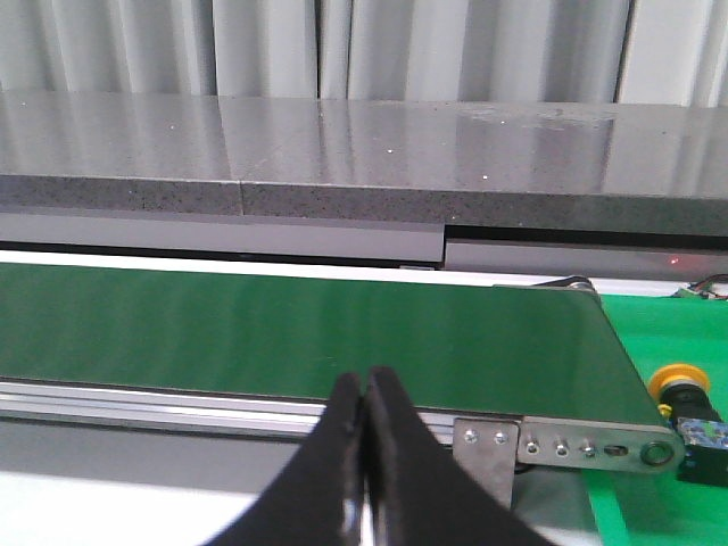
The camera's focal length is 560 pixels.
the button at (678, 387) to point (666, 460) dist = 10.5 centimeters
point (280, 199) to point (400, 283) dist = 21.9 centimeters
point (498, 264) to point (120, 33) dist = 88.0 centimeters
point (229, 51) to point (319, 174) dist = 57.1 centimeters
point (666, 460) z-depth = 29.1 centimeters
foreground pick, the button at (678, 387) vs point (319, 174) = The button at (678, 387)
estimated depth of point (280, 199) = 59.8 centimeters
